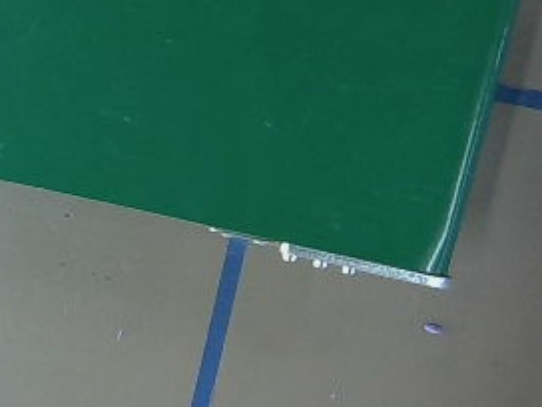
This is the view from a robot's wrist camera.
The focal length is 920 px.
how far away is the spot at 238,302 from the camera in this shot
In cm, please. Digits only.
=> 50.1
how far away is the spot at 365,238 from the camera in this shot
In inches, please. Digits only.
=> 16.8
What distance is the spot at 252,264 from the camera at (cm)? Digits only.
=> 49.8
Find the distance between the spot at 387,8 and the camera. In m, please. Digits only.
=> 0.411
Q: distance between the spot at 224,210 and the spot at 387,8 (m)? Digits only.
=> 0.114
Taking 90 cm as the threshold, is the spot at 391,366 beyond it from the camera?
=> no
